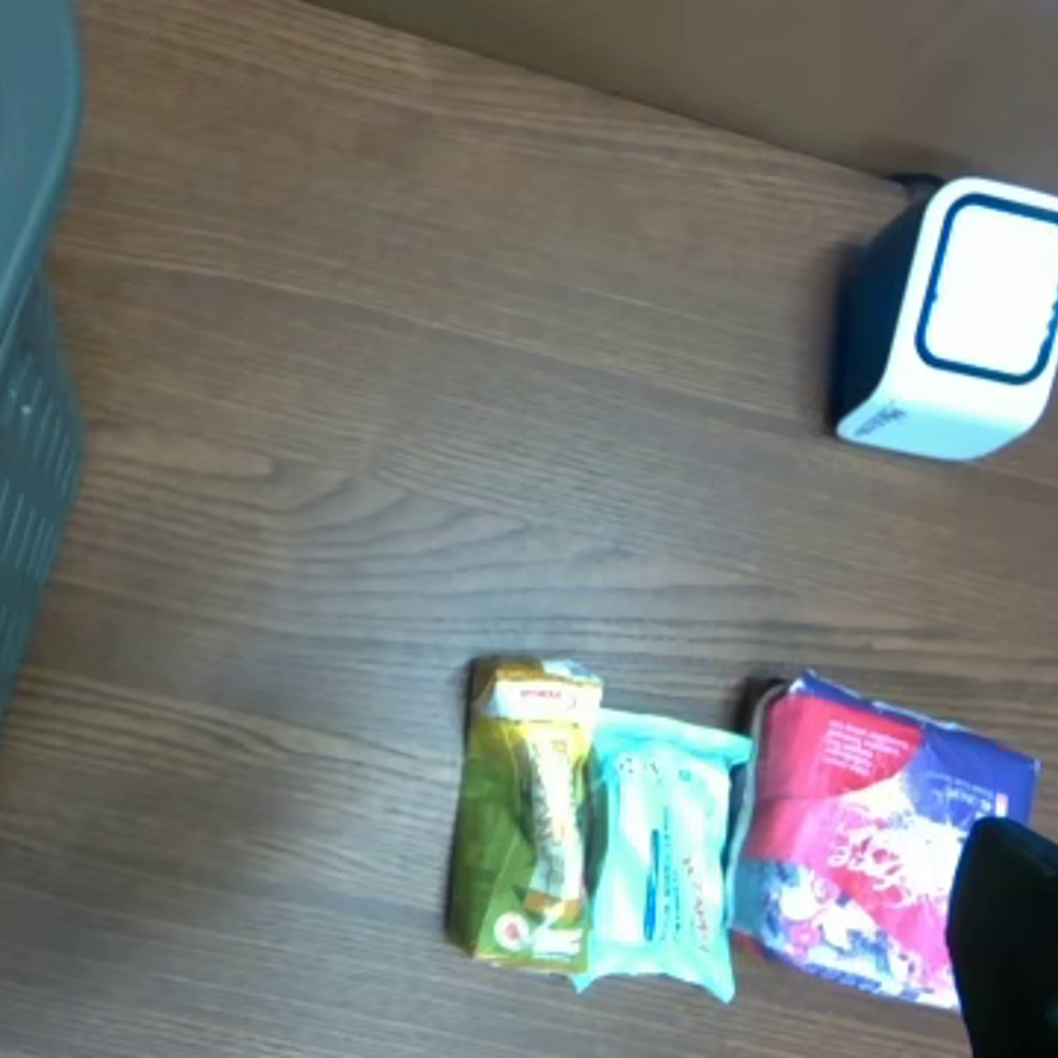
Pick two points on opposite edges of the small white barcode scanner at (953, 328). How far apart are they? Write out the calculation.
Real size ≈ 13.6 cm
Opposite edges: (923, 452), (990, 181)
Size in the image = √((990 - 923)² + (452 - 181)²) = 279 px
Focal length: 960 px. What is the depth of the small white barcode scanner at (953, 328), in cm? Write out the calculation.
Distance = focal length × real size / size in the image = 960 × 13.6 / 279 = 46.8 cm
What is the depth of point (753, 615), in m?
0.50
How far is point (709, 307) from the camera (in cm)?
52.2
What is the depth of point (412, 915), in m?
0.45
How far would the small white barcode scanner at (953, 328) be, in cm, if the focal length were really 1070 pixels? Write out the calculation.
Distance = focal length × real size / size in the image = 1070 × 13.6 / 279 = 52.2 cm
